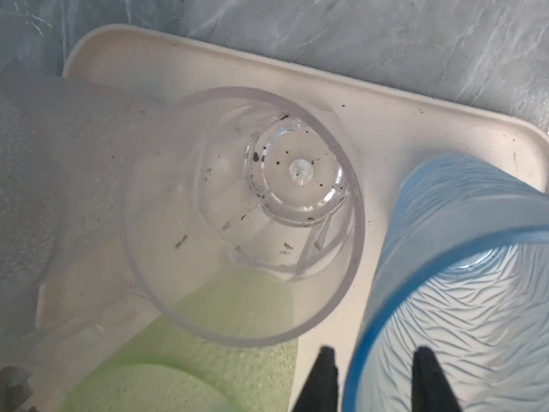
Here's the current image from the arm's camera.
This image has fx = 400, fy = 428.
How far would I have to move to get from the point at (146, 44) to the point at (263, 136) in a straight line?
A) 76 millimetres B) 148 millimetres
A
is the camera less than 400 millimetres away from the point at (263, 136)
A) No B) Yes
B
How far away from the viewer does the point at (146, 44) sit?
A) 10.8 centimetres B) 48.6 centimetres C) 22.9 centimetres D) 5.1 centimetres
C
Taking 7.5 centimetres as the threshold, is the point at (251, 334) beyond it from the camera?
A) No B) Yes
B
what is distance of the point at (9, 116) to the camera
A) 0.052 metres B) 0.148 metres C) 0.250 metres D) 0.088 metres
B
